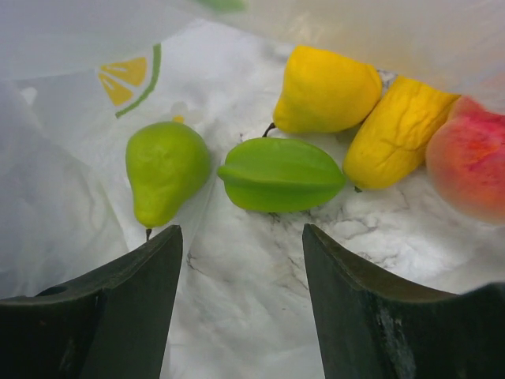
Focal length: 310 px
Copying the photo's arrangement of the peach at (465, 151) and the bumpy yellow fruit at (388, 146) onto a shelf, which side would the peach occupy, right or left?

right

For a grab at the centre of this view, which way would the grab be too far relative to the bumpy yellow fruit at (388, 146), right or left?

left

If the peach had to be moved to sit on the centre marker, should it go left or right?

left

